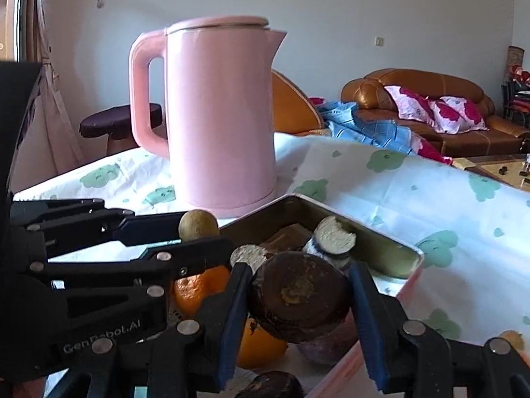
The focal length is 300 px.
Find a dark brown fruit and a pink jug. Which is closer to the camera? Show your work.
Dark brown fruit: pixel (298, 296), depth ≈ 10.2 cm
Pink jug: pixel (218, 148), depth ≈ 31.6 cm
Depths: 10.2 < 31.6
Answer: dark brown fruit
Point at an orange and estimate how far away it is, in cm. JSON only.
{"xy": [258, 348], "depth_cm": 16.4}
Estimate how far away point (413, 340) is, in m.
0.070
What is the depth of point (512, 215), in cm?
27.9
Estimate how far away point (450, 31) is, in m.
2.739
